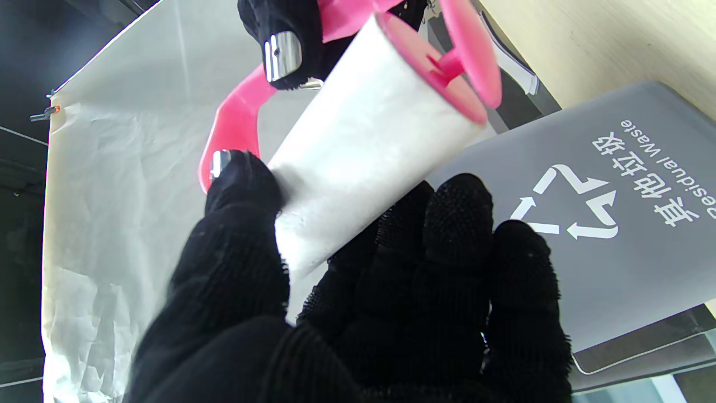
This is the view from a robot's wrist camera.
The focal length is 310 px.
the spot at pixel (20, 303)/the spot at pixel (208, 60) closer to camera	the spot at pixel (208, 60)
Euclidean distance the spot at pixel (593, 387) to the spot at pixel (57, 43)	431.0 cm
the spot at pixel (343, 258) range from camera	12.5 cm
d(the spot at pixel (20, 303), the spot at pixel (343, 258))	286.1 cm
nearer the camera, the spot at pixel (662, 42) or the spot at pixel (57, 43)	the spot at pixel (662, 42)
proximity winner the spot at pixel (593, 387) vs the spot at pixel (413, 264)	the spot at pixel (413, 264)
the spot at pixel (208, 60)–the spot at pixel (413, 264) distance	95.8 cm
